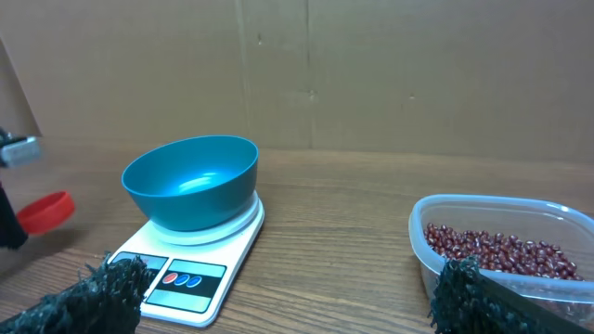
Q: Measured from the gripper's fingertips, which is farther: the bright blue bowl near (188, 182) or the white scale near (197, 259)?
A: the bright blue bowl
Q: Toward the red button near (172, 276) in the image: is the bright blue bowl near (188, 182) moved up or down?
A: down
Q: Does the red button show up to the right of the hand in the frame?
A: no
